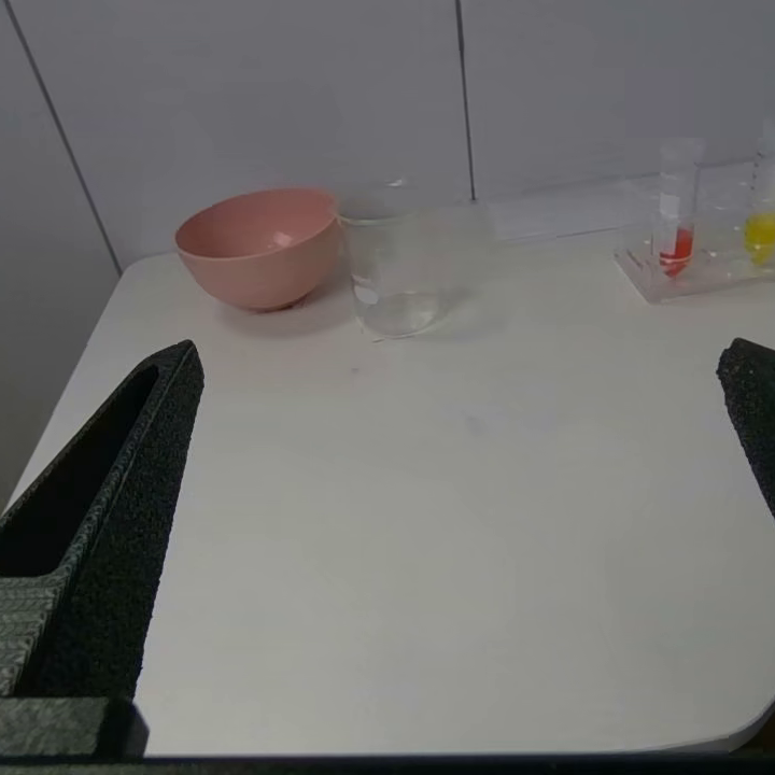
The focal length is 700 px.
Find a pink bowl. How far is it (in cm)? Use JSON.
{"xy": [272, 262], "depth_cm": 56.2}
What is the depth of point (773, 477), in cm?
10.6
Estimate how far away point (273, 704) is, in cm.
33.5
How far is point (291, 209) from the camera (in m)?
0.673
